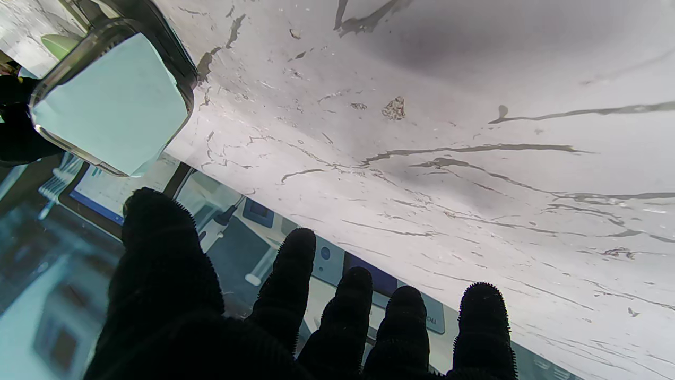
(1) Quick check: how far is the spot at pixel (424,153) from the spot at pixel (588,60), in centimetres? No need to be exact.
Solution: Approx. 7 cm.
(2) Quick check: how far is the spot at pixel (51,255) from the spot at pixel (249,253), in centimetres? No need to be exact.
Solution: Approx. 51 cm.
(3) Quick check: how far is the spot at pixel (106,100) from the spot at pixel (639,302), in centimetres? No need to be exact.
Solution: Approx. 29 cm.
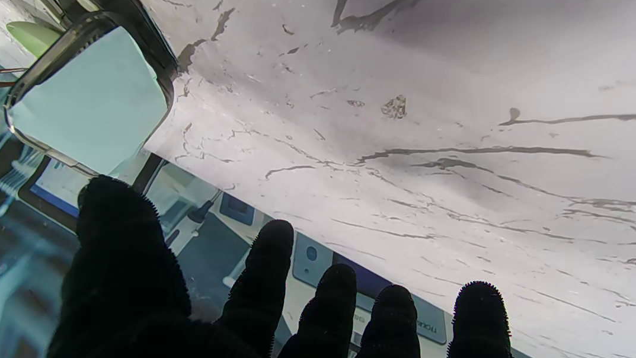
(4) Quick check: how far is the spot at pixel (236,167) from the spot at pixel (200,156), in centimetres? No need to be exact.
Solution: Approx. 8 cm.
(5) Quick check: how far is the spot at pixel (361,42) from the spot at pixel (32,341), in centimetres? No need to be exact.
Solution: Approx. 85 cm.
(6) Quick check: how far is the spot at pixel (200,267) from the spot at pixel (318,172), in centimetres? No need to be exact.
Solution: Approx. 55 cm.
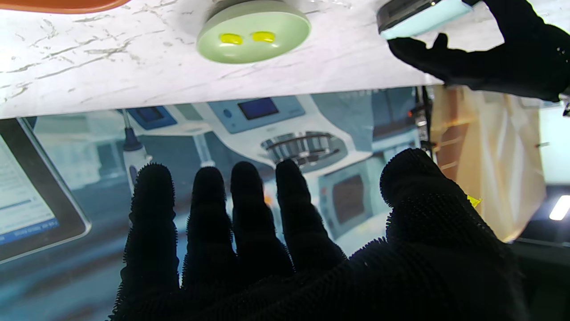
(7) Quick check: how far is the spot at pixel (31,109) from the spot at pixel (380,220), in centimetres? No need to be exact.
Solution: Approx. 105 cm.
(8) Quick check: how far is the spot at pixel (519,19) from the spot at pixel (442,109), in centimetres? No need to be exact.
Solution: Approx. 139 cm.
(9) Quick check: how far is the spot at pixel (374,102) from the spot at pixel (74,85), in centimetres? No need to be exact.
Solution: Approx. 105 cm.
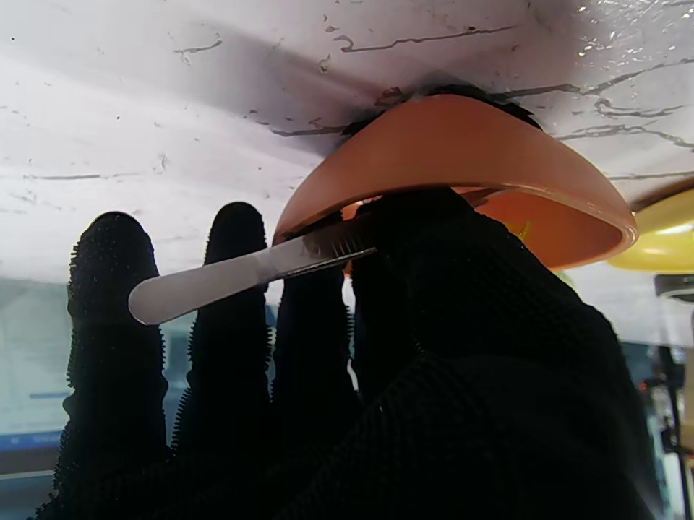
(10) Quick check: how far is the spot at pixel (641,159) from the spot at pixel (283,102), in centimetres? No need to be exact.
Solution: Approx. 12 cm.
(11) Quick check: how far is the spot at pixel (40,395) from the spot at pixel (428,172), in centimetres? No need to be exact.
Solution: Approx. 65 cm.
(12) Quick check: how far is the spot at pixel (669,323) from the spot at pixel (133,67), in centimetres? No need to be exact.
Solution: Approx. 59 cm.
